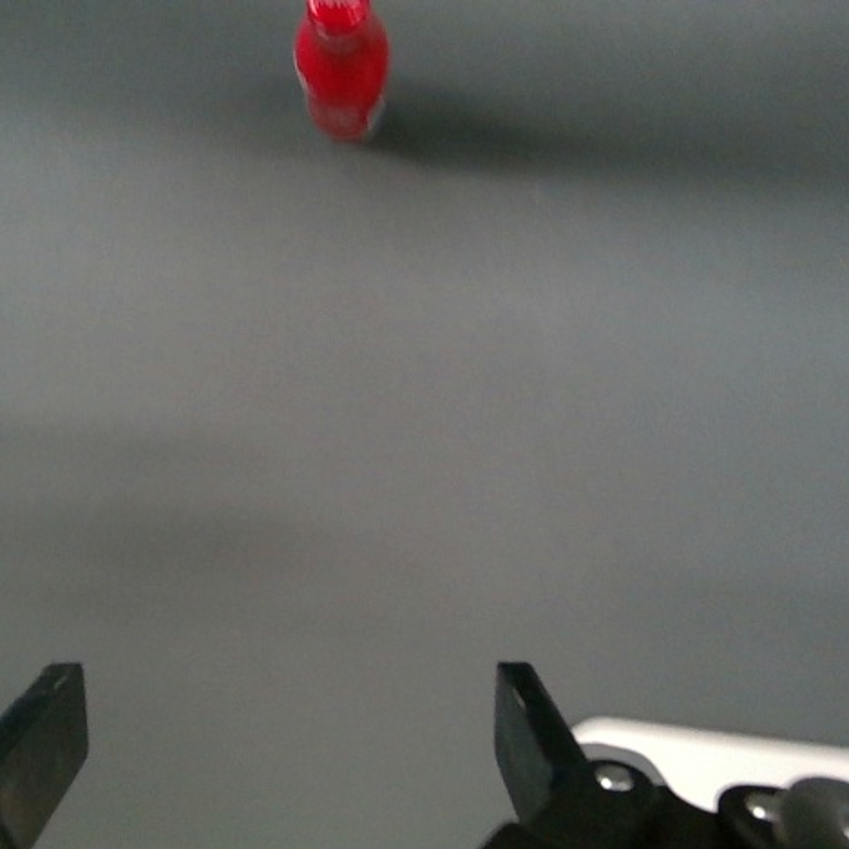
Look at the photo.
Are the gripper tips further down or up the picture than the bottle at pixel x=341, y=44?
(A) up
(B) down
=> B
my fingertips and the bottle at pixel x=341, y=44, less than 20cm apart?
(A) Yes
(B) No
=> B
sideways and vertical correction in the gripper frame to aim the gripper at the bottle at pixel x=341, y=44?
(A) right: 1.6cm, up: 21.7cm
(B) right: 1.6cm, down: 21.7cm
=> A
